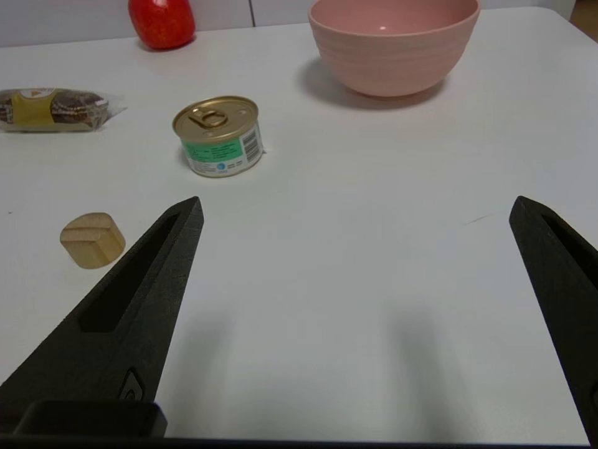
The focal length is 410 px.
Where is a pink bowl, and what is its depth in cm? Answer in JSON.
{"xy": [393, 45], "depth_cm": 31.7}
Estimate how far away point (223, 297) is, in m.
0.232
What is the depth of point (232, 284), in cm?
23.9
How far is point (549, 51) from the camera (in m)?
0.441
